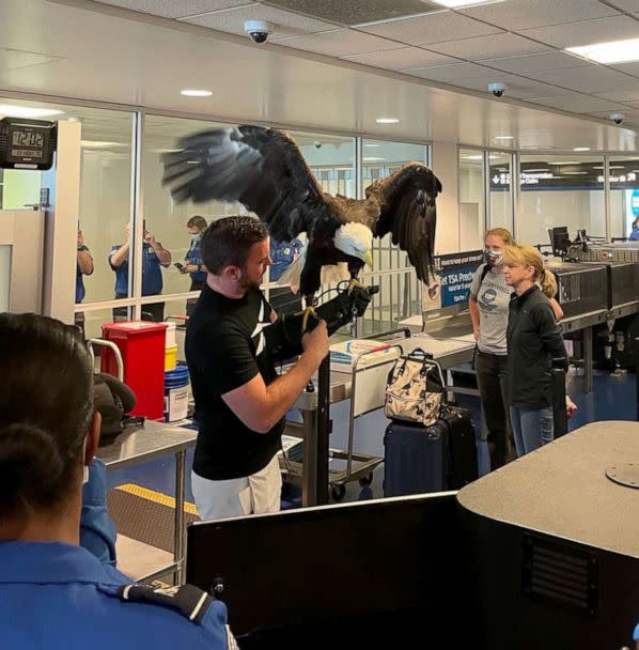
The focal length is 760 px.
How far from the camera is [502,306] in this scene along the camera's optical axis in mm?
4387

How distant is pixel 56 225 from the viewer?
2543mm

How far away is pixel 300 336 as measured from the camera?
2240 millimetres

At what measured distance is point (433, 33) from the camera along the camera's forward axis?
3.74 m

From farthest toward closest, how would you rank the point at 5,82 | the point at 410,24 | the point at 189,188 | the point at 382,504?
the point at 5,82, the point at 410,24, the point at 189,188, the point at 382,504

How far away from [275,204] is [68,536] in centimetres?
193

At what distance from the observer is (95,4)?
10.1 ft

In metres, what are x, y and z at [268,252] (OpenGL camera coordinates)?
(-0.15, 0.21, -2.21)

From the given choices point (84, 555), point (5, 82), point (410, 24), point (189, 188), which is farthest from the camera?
point (5, 82)

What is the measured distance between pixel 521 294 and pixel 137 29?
2211 mm

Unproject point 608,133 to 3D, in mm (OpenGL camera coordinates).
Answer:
(3134, 2079, -8273)

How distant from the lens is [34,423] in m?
0.61

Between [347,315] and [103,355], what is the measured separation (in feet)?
6.11

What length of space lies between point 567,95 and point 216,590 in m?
5.71

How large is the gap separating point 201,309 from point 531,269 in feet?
7.29

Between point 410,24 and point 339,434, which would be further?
point 339,434

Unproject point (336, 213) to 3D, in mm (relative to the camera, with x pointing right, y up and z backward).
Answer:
(50, 338, -2312)

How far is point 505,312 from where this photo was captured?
172 inches

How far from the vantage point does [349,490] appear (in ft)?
14.5

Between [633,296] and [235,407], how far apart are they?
19.9 feet

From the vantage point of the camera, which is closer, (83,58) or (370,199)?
(370,199)

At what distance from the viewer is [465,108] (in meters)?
6.05

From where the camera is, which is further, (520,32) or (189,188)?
(520,32)
